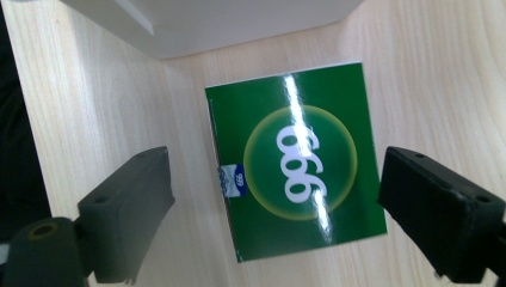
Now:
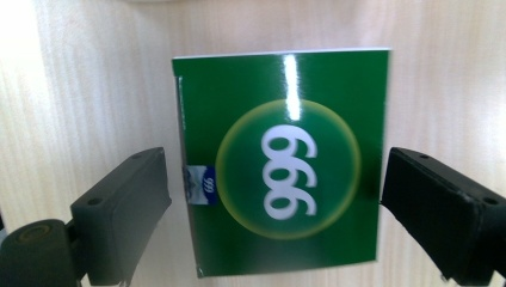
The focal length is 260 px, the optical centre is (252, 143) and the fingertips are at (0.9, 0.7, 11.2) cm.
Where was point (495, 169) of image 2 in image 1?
[493, 158]
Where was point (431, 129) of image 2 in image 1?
[424, 129]
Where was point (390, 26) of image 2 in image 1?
[369, 50]
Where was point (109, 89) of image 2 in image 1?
[146, 126]
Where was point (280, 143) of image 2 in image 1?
[290, 139]
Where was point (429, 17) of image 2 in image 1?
[399, 39]
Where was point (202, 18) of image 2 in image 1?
[217, 64]
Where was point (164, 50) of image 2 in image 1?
[189, 92]
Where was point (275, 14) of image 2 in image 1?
[273, 53]
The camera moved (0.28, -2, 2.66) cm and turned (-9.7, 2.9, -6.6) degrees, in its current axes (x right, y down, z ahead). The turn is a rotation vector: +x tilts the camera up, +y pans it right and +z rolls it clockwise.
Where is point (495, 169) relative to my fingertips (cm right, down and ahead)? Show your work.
Same point in image 1: (493, 158)
Lens distortion: small
Without the rotation = (493, 158) rotated by (9.7, -2.9, 6.6) degrees = (468, 140)
Disparity in y = 140 − 169 = -29 px
Pixels from centre = 140 − 143 = -3 px
Depth = (focal length × move down − pixels from centre × move ahead) ÷ disparity = (260 × (-2) − (-3) × 2.66) ÷ (-29) = (-520 − (-7.98)) ÷ (-29) = -512.02 ÷ (-29) = 17.7 cm
Right of the camera ≈ 16.7 cm
Down from the camera ≈ 1.8 cm
From the fingertips = (right, down, depth) − fingertips = (16.7, 1.8, 17.7) − (0.9, 0.7, 11.2) = (15.8, 1.1, 6.5) cm
Between the fingers? no
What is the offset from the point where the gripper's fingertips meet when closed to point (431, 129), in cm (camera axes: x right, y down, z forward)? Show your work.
Same point in image 1: (424, 129)
Lens distortion: small
Without the rotation = (424, 129) rotated by (9.7, -2.9, 6.6) degrees = (411, 104)
Disparity in y = 104 − 129 = -25 px
Pixels from centre = 104 − 143 = -39 px
Depth = (focal length × move down − pixels from centre × move ahead) ÷ disparity = (260 × (-2) − (-39) × 2.66) ÷ (-25) = (-520 − (-103.74)) ÷ (-25) = -416.26 ÷ (-25) = 16.7 cm
Right of the camera = (x − centre x) × depth ÷ focal length = (431 − 252) × 16.7 ÷ 260 = 11.5 cm
Down from the camera = (y − centre y) × depth ÷ focal length = (129 − 143) × 16.7 ÷ 260 = -0.9 cm
From the fingertips = (right, down, depth) − fingertips = (11.5, -0.9, 16.7) − (0.9, 0.7, 11.2) = (10.6, -1.6, 5.5) cm
Between the fingers? no
